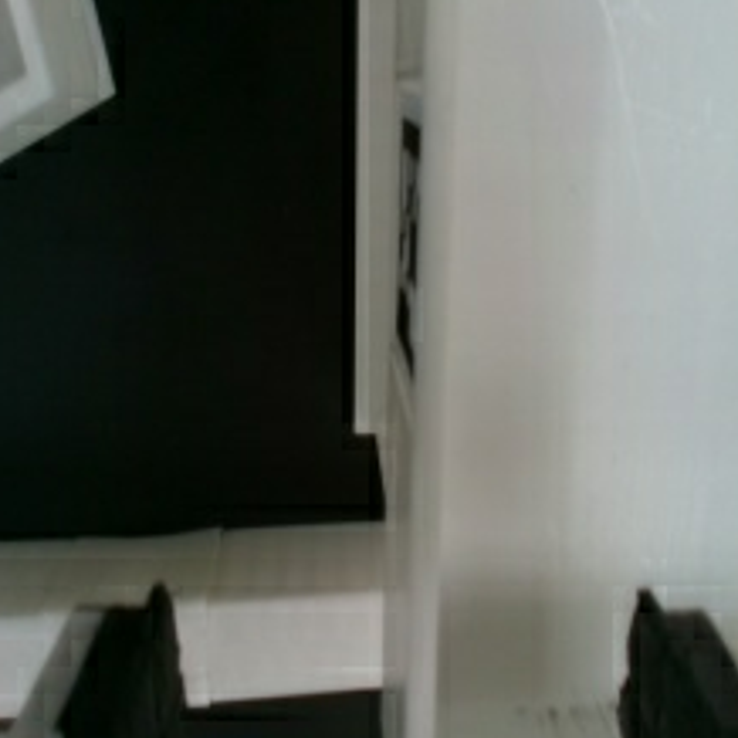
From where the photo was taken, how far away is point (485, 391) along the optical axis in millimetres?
97

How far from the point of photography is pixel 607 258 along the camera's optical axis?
0.312 feet

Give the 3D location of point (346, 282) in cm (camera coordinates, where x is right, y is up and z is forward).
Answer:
(-0.8, 1.7, 19.0)

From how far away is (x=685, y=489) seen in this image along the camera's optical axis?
104mm

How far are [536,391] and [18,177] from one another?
16.9cm

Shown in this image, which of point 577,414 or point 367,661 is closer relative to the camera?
point 577,414

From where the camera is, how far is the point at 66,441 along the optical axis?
0.624 feet

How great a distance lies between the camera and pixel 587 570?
105 mm

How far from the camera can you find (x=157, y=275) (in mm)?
184

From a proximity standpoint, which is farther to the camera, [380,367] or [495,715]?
[380,367]

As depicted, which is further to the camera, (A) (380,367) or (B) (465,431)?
(A) (380,367)

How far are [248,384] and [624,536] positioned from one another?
0.129 m

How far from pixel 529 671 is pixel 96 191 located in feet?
0.514

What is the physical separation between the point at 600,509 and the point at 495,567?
21 millimetres

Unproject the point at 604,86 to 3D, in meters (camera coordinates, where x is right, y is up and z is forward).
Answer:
(0.040, 0.027, 0.090)

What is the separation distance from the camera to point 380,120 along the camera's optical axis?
0.181 meters

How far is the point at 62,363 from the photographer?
0.611 feet

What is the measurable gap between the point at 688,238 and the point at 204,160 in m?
0.142

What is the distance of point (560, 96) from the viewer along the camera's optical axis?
90 mm

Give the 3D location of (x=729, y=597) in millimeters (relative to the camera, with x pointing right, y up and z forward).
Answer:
(73, -26, 109)
